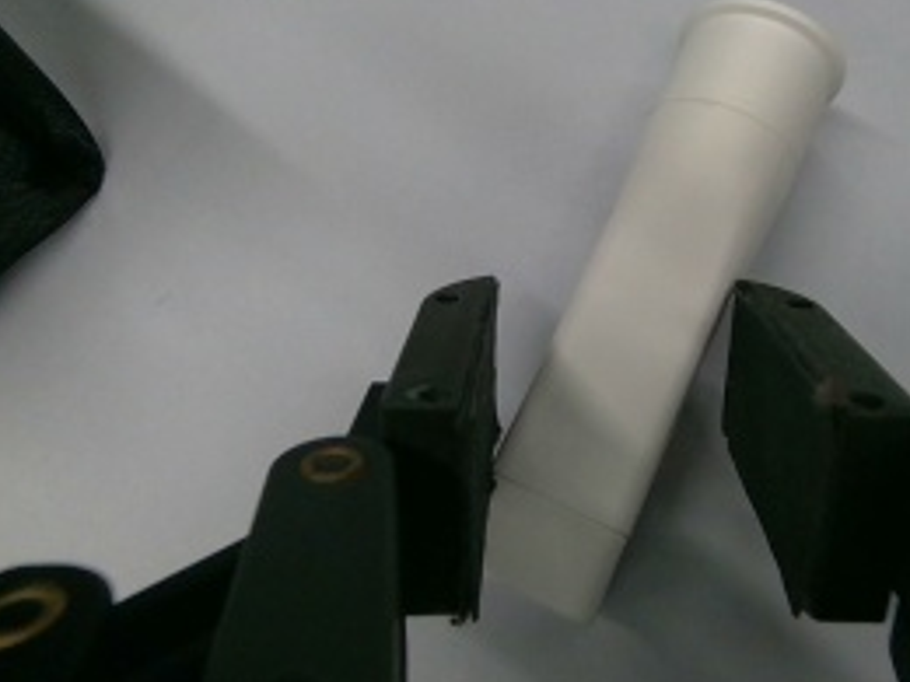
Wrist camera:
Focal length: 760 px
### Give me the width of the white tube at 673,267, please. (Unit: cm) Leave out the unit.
1.6

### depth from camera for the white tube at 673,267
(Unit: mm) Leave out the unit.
87

